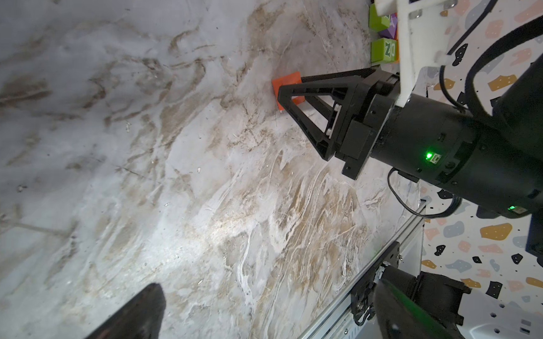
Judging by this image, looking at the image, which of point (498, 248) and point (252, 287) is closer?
point (252, 287)

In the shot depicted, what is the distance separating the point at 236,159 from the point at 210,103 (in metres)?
0.05

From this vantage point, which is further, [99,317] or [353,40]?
[353,40]

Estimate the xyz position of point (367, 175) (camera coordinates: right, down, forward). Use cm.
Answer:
(16.9, 1.1, 37.5)

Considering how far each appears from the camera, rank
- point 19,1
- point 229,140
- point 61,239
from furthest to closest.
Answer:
point 229,140, point 61,239, point 19,1

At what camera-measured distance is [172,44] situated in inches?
6.22

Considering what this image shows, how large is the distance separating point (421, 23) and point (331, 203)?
8.80 inches

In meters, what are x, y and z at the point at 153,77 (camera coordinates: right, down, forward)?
(-0.085, -0.062, 0.153)

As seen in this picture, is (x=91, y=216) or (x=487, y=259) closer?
(x=91, y=216)

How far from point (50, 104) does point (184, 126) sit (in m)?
0.07

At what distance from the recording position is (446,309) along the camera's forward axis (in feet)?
1.12

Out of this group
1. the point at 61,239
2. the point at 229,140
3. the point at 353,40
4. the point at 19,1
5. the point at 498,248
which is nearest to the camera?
the point at 19,1

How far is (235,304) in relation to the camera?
0.22 metres

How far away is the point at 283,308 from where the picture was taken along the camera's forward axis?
0.28m

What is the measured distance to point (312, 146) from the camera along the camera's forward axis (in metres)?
0.27

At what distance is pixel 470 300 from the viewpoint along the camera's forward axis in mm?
332

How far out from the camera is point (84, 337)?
0.14 m

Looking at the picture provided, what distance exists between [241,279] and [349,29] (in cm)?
32.6

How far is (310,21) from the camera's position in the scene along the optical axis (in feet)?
0.80

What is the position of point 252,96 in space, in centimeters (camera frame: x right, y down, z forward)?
(-1.9, -6.6, 20.7)

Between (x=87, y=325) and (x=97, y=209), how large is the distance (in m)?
0.08

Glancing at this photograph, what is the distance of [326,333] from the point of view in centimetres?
35.3

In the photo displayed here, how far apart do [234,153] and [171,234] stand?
0.277 ft
